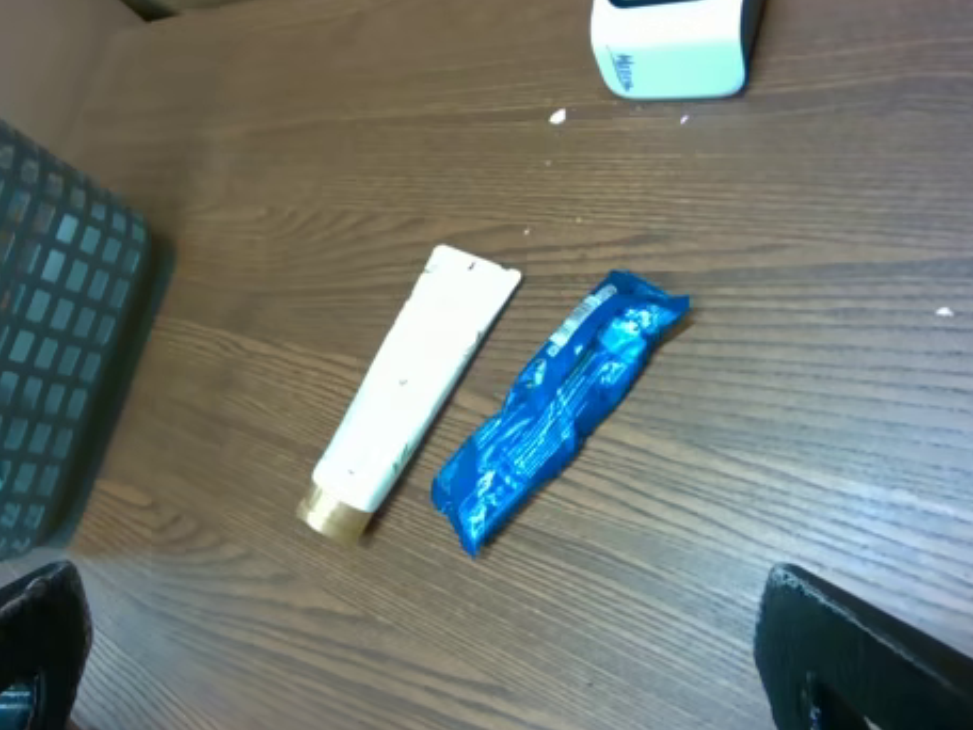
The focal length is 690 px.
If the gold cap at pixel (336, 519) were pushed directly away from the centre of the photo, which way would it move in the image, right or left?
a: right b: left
b: left
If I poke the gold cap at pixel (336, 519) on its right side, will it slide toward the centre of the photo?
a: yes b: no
b: no
